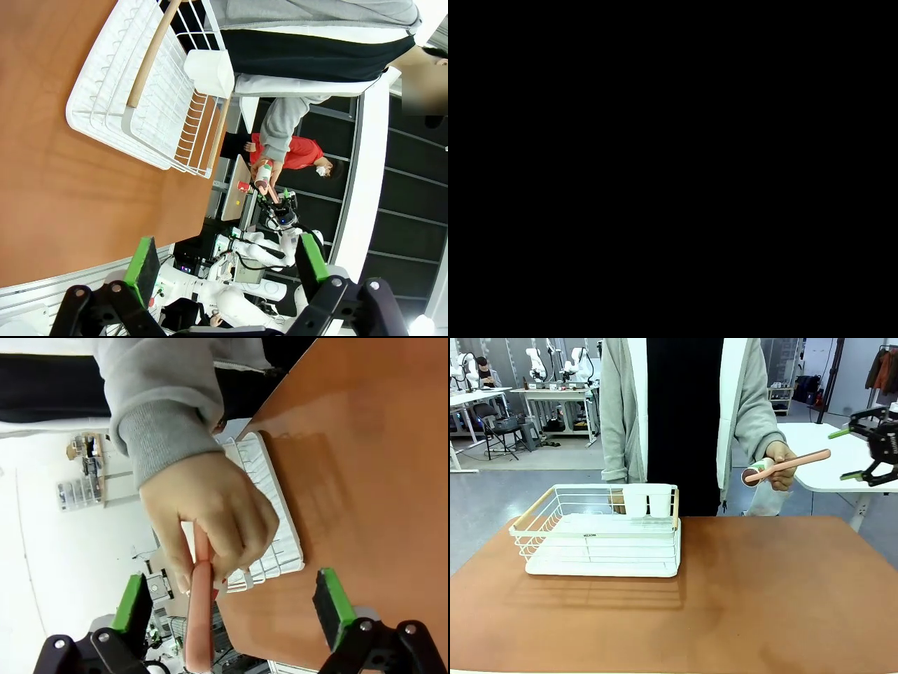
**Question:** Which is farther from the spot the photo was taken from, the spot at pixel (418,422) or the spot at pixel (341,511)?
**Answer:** spot at pixel (341,511)

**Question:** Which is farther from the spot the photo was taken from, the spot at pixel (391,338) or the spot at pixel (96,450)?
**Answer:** spot at pixel (96,450)

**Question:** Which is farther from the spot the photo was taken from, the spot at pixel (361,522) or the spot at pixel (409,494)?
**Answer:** spot at pixel (361,522)

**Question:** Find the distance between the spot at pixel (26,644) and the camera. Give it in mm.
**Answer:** 3516

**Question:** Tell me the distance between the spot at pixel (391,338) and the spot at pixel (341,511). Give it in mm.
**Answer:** 285

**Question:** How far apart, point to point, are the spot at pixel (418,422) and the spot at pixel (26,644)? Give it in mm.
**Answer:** 5014

